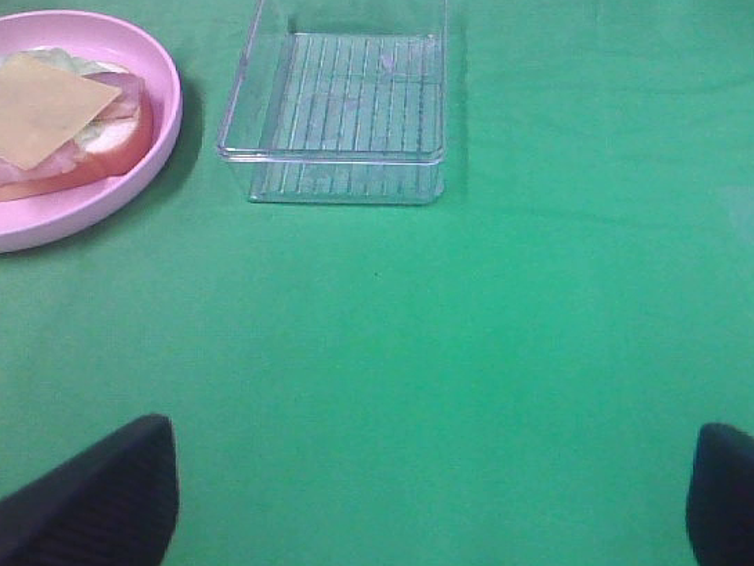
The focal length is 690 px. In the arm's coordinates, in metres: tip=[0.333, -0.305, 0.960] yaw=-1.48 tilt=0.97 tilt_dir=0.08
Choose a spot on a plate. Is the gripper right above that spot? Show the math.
Plate: at (33, 220)
Going straight down, the gripper lands: below the image
Gap right in the image ≈ -0.229 m
Gap up in the image ≈ 0.228 m
Image right, in the arm's axes = (cos(yaw), sin(yaw)) = (cos(-1.48), sin(-1.48)) = (0.091, -0.996)
Image up, in the arm's axes = (-sin(yaw), cos(yaw)) = (0.996, 0.091)
Move = gap right × image right + gap up × image up = -0.229 × (0.091, -0.996) + 0.228 × (0.996, 0.091) = (0.206, 0.249) m
Target = tip + move = (0.333, -0.305) + (0.206, 0.249) = (0.539, -0.056) m
Length of the move = √(0.206² + 0.249²) = 0.323 m
Lined up (within 0.02 m)? 0.323 ≥ 0.02, so no
